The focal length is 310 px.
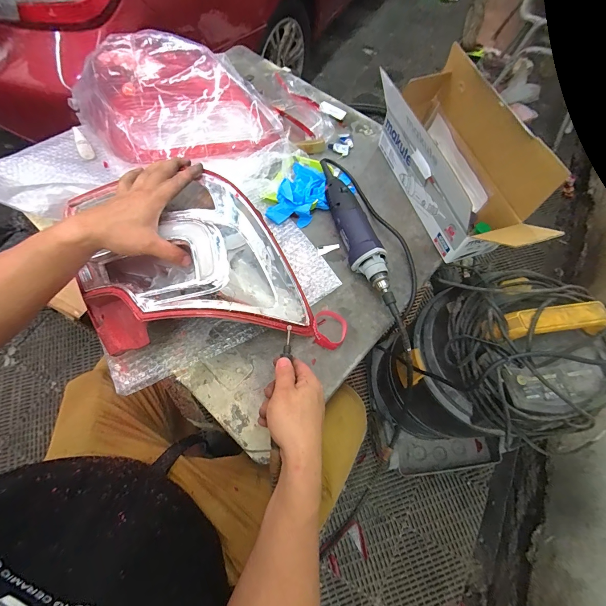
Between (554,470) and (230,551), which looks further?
(554,470)

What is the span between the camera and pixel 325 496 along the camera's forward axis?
47.1 centimetres

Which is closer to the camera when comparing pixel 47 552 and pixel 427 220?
pixel 47 552

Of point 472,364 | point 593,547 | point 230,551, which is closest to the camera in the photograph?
point 230,551

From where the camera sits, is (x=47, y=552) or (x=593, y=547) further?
(x=593, y=547)

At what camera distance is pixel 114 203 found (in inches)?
15.07

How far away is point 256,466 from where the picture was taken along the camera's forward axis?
0.493m

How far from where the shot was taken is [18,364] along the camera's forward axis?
1089mm

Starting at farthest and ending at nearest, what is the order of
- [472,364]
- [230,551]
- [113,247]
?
[472,364] > [230,551] > [113,247]

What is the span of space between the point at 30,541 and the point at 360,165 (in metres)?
0.713

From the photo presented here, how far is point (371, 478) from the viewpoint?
94.4 centimetres

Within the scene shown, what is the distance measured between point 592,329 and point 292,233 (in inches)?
20.65

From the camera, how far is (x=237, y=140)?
0.622 meters

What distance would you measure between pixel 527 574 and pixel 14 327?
1.417 metres

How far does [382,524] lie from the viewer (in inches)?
35.66

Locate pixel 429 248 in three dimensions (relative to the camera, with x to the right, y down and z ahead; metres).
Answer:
(0.230, -0.100, 0.558)

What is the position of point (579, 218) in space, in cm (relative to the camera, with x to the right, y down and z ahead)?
(146.2, -44.7, 161.9)

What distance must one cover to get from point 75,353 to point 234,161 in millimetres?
969

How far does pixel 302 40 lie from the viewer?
143.8cm

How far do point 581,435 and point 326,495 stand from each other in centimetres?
52.2

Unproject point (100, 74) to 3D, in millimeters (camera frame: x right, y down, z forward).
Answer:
(-374, -422, 565)

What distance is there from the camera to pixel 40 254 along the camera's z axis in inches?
13.68

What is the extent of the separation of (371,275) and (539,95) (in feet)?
6.618
